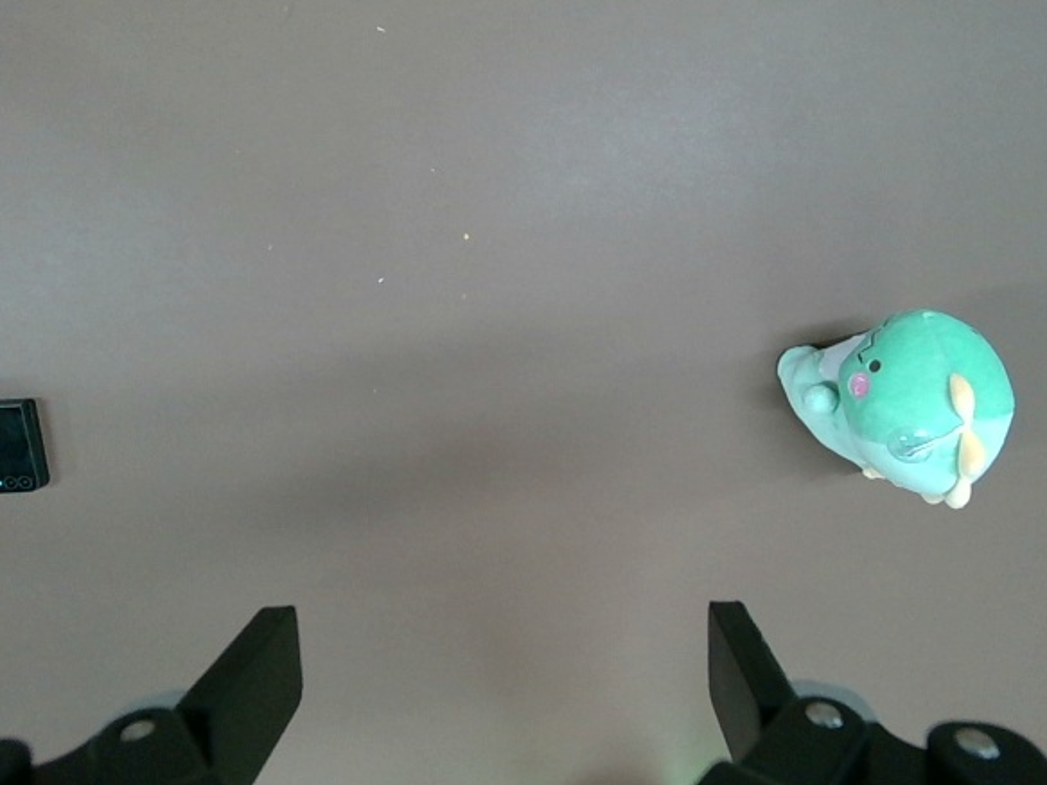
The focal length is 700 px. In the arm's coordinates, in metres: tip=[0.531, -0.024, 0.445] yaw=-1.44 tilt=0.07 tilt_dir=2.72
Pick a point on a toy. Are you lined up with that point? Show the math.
Toy: at (911, 397)
Going straight down, the gripper lands at: (551, 342)
Gap right in the picture ≈ 0.231 m
Gap up in the picture ≈ -0.014 m
Picture right, in the arm's axes = (cos(yaw), sin(yaw)) = (cos(-1.44), sin(-1.44)) = (0.130, -0.991)
Picture up, in the arm's axes = (-sin(yaw), cos(yaw)) = (0.991, 0.130)
Move = gap right × picture right + gap up × picture up = 0.231 × (0.130, -0.991) + (-0.014) × (0.991, 0.130) = (0.016, -0.231) m
New position = tip + move = (0.531, -0.024) + (0.016, -0.231) = (0.547, -0.255) m
Length of the move = √(0.016² + (-0.231)²) = 0.232 m
Lined up (within 0.02 m)? 0.232 ≥ 0.02, so no
